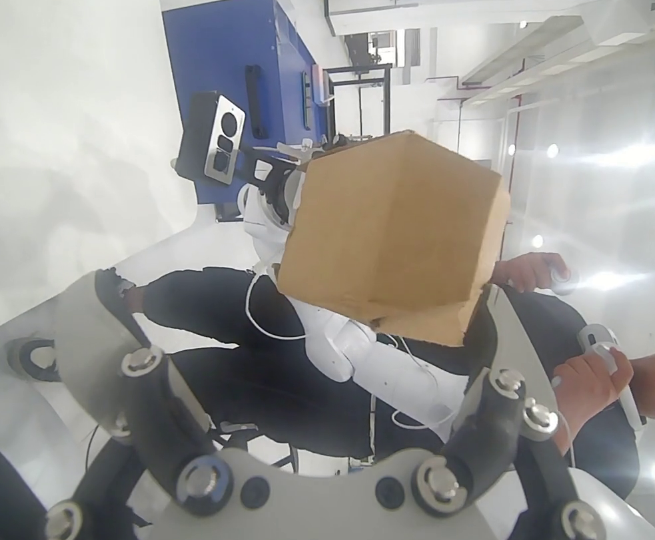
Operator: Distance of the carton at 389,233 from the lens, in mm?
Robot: ~119 millimetres
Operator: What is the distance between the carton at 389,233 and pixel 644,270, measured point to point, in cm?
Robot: ~598.9 centimetres
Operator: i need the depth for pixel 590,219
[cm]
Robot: ~498.8 centimetres
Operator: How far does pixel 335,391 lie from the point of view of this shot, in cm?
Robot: ~67.4 centimetres
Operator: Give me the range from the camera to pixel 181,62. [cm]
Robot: ~63.9 centimetres
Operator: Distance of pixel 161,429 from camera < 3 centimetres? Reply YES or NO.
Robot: NO
